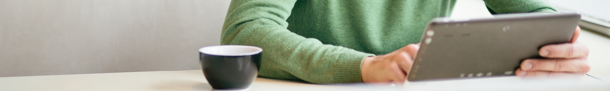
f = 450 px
[INFO] longest side of the tablet at (486,44) (cm): 24
